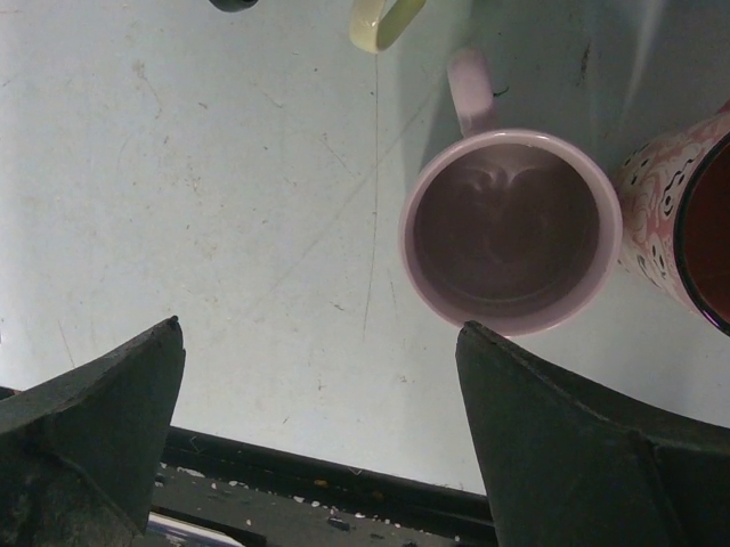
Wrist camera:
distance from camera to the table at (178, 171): 0.34 metres
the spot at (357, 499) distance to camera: 0.35 metres
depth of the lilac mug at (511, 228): 0.29 metres
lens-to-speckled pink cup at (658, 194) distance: 0.19 metres
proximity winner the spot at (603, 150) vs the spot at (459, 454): the spot at (603, 150)
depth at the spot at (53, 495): 0.07 metres
